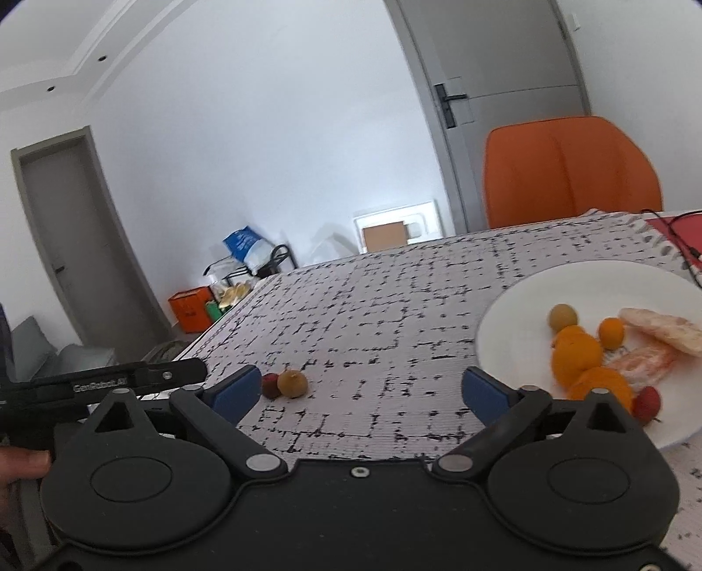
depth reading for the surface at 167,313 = 2.5 metres
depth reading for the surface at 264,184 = 1.9 metres
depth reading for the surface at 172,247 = 2.3 metres
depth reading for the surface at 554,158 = 0.6 metres
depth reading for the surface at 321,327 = 0.4 metres
